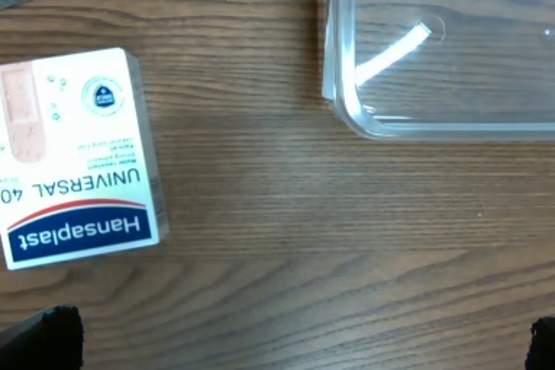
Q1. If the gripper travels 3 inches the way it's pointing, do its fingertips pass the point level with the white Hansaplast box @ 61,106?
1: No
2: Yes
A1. 1: No

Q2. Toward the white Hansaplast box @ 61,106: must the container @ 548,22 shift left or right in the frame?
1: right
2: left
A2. 2: left

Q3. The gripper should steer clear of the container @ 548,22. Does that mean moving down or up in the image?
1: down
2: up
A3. 1: down

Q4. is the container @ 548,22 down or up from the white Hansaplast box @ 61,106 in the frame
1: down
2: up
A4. 2: up

